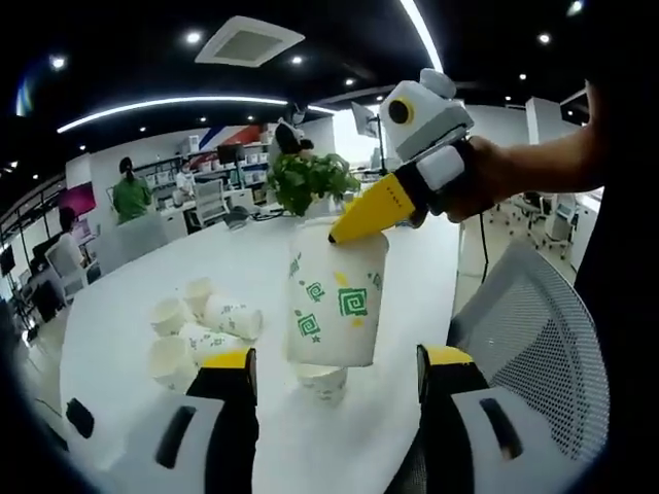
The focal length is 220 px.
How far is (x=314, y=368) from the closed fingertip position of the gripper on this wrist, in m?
0.086

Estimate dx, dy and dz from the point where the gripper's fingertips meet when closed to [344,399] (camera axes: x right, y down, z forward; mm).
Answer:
(15, 136, 92)

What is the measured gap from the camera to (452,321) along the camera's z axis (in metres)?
0.319

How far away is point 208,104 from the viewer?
3632 mm

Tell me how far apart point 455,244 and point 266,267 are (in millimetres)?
564

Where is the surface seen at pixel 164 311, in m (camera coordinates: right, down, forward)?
(-0.278, 0.106, 0.263)

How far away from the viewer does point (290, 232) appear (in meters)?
0.845

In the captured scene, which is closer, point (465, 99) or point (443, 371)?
point (443, 371)

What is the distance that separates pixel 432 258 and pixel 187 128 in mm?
6237

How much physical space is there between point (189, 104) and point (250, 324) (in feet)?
17.473

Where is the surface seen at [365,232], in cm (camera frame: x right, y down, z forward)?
(1.7, -0.8, 11.8)

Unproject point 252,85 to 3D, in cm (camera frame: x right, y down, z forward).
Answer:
(-165.1, -324.9, 327.7)

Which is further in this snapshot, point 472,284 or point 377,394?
point 472,284

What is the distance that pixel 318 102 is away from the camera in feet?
16.390

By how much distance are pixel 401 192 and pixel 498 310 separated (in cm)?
25.9

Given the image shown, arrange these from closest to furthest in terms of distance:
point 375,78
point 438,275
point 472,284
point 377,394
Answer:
point 377,394 → point 438,275 → point 472,284 → point 375,78

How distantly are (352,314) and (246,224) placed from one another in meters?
1.035

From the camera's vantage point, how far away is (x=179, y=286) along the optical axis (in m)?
0.497

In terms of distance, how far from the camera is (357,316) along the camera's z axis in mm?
113

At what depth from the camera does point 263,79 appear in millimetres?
3133

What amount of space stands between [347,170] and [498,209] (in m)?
4.127

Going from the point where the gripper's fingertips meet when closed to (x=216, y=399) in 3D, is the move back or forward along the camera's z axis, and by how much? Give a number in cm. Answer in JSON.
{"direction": "back", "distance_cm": 6.9}

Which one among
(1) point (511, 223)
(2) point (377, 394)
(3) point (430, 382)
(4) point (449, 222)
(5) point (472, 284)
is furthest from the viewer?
(1) point (511, 223)

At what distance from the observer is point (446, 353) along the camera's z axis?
0.295 feet

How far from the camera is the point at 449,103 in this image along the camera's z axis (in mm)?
137

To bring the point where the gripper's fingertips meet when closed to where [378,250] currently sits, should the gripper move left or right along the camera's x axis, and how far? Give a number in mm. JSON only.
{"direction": "right", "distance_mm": 28}
